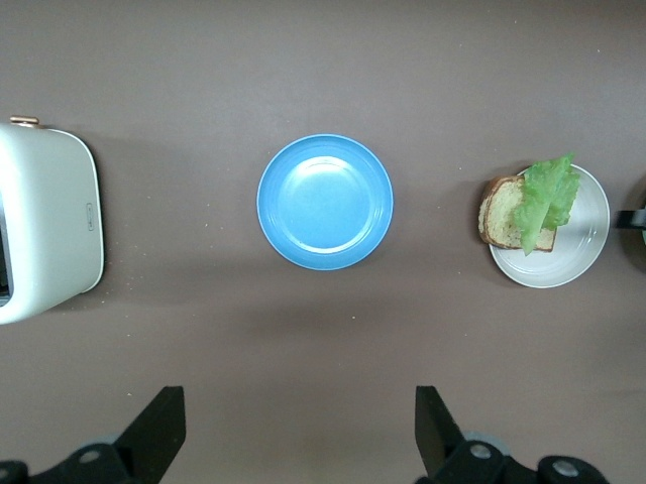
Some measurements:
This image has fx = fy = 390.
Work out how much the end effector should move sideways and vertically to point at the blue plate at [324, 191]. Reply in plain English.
Aligning the claw with the blue plate in the gripper frame takes 6 mm right and 108 mm up.
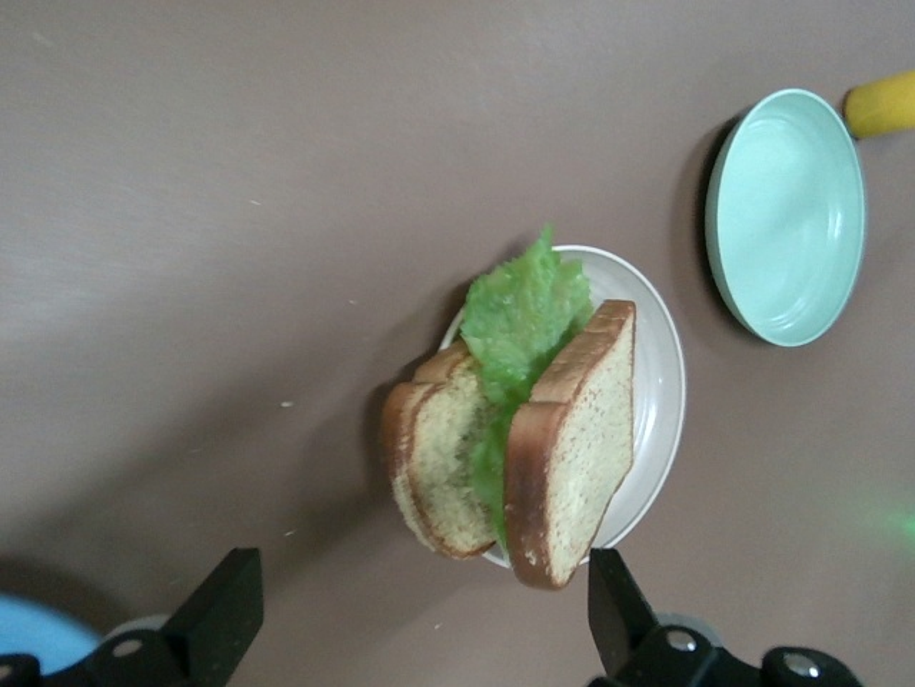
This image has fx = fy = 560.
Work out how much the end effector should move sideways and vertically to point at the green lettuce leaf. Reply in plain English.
Aligning the claw with the green lettuce leaf in the gripper frame takes 42 mm right and 73 mm up.
